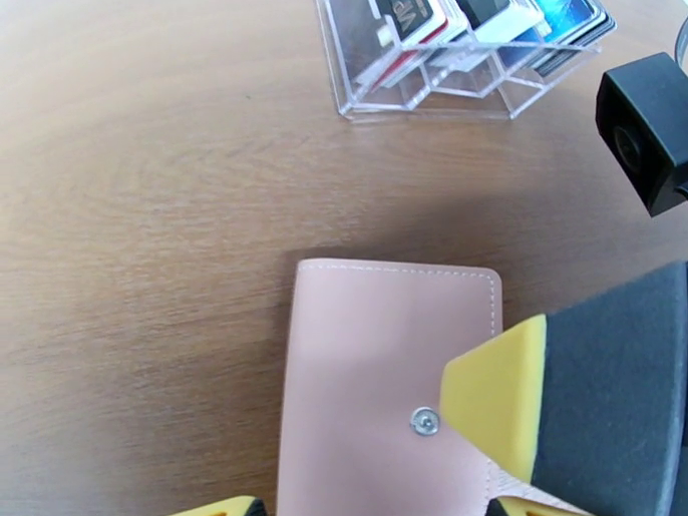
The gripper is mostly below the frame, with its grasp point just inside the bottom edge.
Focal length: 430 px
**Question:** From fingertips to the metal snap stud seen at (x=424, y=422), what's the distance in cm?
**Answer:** 4.0

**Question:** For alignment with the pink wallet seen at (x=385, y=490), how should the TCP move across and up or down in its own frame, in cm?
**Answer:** left: 0.2, down: 2.3

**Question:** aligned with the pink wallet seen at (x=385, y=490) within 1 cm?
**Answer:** No

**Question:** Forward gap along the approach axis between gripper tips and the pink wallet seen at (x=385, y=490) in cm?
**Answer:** 2.4

